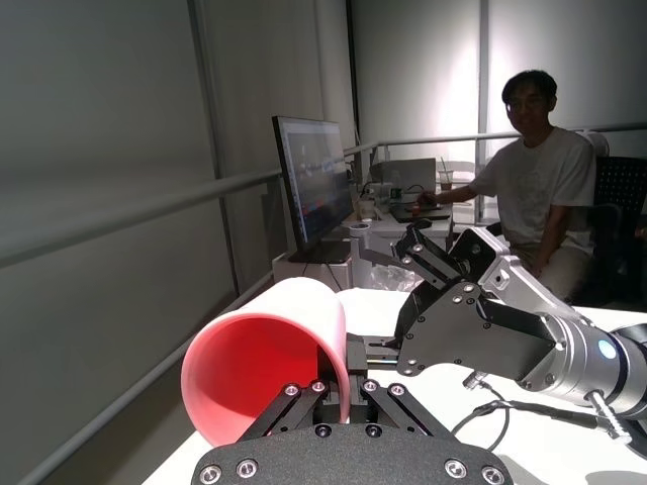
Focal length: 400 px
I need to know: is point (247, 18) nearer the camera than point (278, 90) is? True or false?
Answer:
True
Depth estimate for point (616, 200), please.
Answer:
1.79 meters
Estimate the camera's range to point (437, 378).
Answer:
0.55 meters
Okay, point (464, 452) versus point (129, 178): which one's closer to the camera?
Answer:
Point (464, 452)
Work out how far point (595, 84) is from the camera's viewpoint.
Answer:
2.67 meters
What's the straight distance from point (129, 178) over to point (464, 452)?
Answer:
1.11 meters
